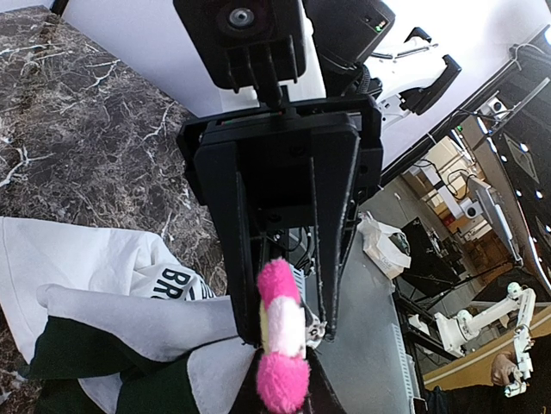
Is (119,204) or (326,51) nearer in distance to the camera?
(326,51)

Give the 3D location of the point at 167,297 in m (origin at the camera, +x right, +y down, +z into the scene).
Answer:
(-0.104, 0.092, 0.276)

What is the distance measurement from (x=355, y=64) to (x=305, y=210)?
0.110 metres

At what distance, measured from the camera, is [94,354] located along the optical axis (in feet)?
0.430

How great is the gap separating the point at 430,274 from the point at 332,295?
149.69 inches

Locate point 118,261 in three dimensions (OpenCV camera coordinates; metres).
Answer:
(-0.164, 0.060, 0.286)

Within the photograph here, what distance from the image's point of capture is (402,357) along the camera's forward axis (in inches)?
24.97

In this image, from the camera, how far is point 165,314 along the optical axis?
0.124m

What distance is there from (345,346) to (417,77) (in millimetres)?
474

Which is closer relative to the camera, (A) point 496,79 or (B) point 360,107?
(B) point 360,107

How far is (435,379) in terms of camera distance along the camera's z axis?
2146 millimetres

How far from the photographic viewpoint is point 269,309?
0.075 m

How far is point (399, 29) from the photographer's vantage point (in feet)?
1.858

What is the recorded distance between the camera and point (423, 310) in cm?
85.1

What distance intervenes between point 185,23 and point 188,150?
69 mm

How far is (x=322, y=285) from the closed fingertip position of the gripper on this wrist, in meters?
0.031

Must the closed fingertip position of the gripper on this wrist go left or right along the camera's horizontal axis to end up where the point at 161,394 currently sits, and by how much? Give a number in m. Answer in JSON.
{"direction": "left", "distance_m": 0.052}

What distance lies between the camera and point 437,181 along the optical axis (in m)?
0.729

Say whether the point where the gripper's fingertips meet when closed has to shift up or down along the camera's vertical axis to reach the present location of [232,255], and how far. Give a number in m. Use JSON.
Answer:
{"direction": "up", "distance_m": 0.036}

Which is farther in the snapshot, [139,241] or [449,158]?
[449,158]

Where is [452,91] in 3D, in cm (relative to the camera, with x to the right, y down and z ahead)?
(47.7, -29.8, 63.8)

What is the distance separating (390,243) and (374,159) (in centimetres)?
76.7

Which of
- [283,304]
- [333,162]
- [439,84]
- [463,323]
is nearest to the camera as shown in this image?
[283,304]

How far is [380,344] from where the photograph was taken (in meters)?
0.603

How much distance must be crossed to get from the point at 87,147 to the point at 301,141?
1.267ft

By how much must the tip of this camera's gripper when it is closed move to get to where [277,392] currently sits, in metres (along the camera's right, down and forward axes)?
(-0.001, -0.011, -0.033)

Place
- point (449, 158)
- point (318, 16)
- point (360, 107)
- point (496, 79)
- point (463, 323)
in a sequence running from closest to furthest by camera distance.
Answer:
point (360, 107), point (318, 16), point (496, 79), point (463, 323), point (449, 158)
